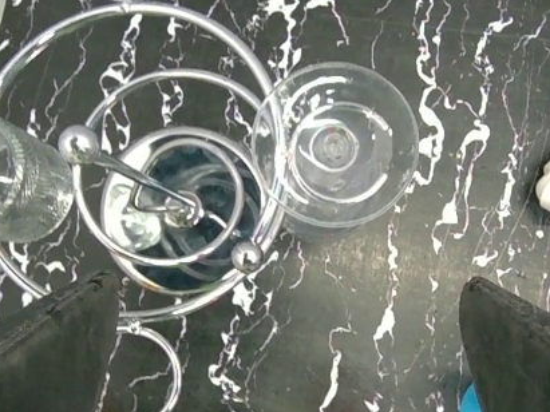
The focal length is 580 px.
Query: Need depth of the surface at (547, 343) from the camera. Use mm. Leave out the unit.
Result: 96
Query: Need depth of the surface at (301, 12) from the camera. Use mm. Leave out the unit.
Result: 518
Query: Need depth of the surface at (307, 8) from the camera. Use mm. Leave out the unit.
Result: 518
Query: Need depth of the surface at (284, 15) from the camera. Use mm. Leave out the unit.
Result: 518
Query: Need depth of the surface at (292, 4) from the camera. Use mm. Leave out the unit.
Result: 519
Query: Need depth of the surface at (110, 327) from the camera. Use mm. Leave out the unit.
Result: 146
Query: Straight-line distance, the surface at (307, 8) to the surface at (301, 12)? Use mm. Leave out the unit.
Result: 6
